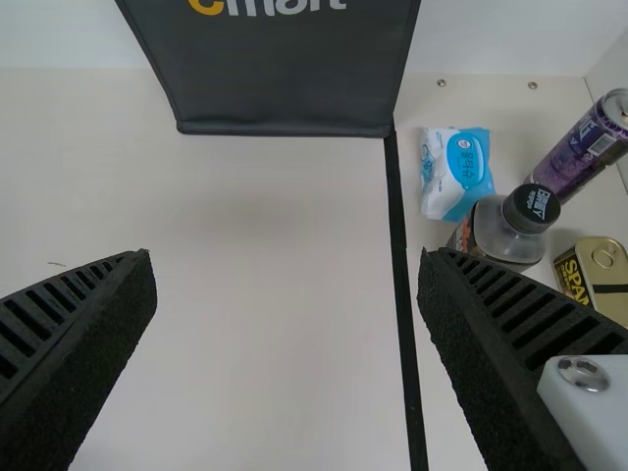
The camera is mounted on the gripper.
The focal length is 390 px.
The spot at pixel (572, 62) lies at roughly 59 centimeters from the camera.
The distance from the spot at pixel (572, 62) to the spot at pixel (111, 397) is 77 centimeters.
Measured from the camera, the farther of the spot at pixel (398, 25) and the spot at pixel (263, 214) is the spot at pixel (263, 214).
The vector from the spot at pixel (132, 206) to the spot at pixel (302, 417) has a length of 33 centimeters.
